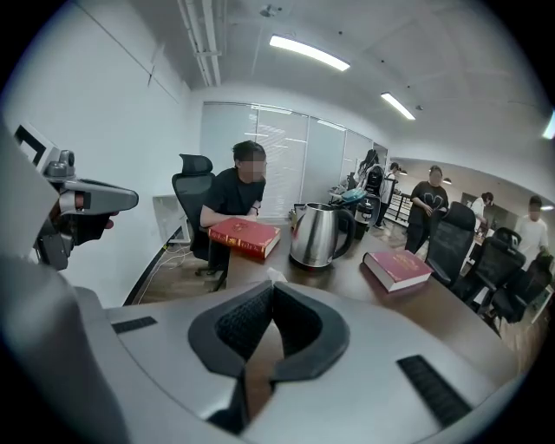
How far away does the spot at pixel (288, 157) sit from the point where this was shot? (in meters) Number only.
2.64
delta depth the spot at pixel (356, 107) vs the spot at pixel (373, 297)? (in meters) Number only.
2.21
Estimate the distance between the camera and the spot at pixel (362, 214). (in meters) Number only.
0.59
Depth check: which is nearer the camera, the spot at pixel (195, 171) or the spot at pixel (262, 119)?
spot at pixel (195, 171)
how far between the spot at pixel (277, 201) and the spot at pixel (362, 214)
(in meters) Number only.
2.40
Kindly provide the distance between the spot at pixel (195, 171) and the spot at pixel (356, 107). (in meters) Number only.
4.12
